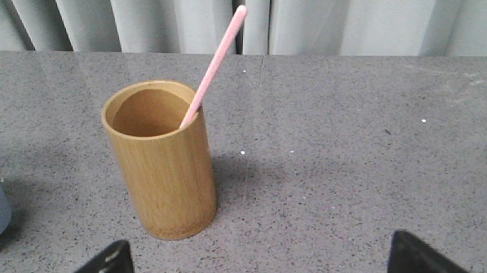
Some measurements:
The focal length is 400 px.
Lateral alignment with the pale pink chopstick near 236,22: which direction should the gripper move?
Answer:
Left.
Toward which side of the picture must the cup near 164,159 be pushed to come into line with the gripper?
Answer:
Right.
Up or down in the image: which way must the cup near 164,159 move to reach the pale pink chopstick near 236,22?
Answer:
Up.
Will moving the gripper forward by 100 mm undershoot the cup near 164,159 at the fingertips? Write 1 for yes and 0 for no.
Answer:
1
